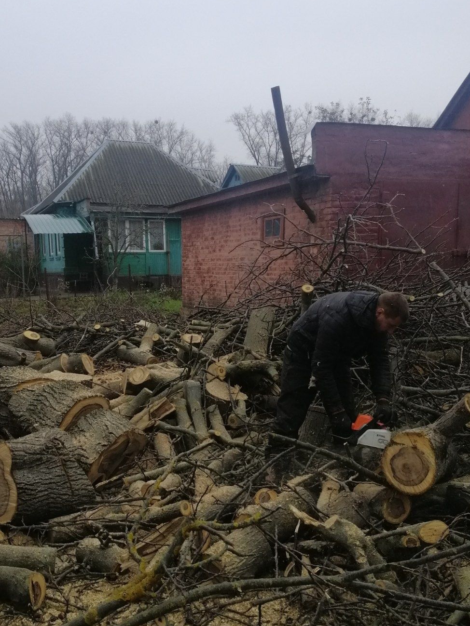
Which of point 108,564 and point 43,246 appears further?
point 43,246

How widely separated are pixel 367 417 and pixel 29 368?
386 cm

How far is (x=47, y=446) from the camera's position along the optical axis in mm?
4155

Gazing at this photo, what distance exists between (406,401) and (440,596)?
193 cm

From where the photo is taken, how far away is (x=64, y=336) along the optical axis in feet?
28.4

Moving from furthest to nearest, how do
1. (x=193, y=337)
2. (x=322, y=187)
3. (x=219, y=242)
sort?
1. (x=219, y=242)
2. (x=322, y=187)
3. (x=193, y=337)

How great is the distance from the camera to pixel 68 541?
12.9 feet

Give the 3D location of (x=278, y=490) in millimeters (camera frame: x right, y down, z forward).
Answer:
(308, 1250, 4048)

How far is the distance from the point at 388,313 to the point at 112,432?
2386 mm

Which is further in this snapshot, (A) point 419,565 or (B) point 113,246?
(B) point 113,246

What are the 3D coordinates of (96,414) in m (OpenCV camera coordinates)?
(-1.20, 0.88, 4.93)

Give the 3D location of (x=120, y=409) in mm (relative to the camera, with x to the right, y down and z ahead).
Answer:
(-1160, 981, 5799)

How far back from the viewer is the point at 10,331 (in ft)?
29.9

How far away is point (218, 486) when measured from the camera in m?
4.28

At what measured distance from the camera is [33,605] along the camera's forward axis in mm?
3023

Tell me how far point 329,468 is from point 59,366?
4252 millimetres

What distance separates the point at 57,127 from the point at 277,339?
177 ft

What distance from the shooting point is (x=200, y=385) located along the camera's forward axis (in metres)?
5.77

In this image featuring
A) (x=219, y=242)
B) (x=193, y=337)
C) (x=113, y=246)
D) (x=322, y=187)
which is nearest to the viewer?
(x=193, y=337)

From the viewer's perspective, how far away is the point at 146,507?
3271 mm

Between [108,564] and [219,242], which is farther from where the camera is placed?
[219,242]

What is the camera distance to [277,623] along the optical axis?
3.00 meters

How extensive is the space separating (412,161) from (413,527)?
845 cm
